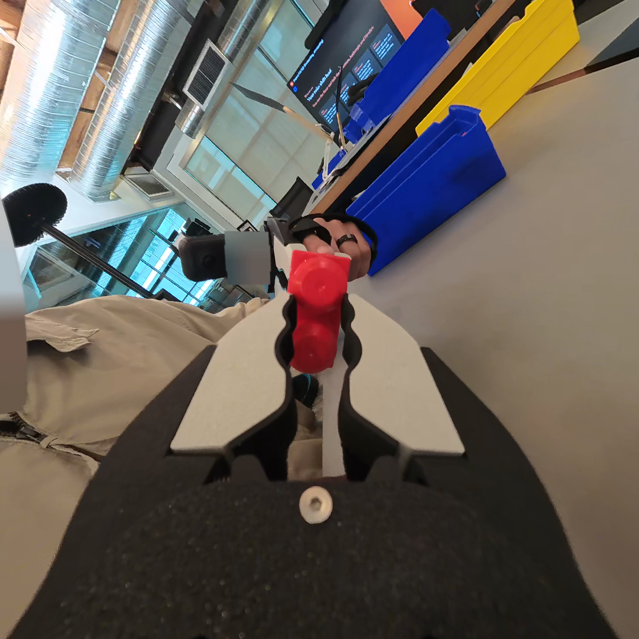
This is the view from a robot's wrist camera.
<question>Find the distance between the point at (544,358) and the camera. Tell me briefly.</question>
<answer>Around 20.2 centimeters.</answer>
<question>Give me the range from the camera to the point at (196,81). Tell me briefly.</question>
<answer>About 356.6 centimeters.</answer>
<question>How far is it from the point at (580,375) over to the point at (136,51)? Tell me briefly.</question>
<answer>My estimate is 395.4 centimeters.</answer>
